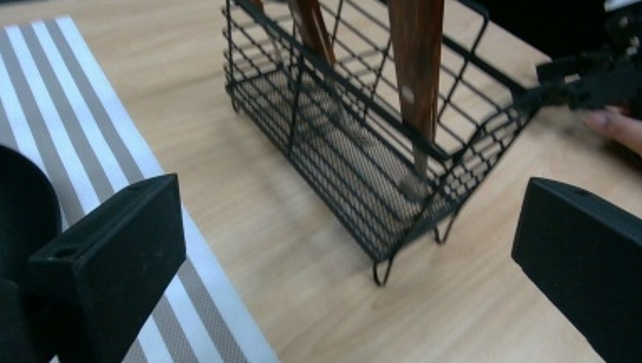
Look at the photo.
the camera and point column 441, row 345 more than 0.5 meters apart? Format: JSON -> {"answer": false}
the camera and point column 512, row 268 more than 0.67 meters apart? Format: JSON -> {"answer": false}
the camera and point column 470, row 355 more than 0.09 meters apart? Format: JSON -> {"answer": true}
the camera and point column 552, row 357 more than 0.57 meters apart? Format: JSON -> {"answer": false}
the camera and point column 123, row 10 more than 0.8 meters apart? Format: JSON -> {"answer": false}
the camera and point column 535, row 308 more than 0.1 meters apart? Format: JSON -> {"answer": true}
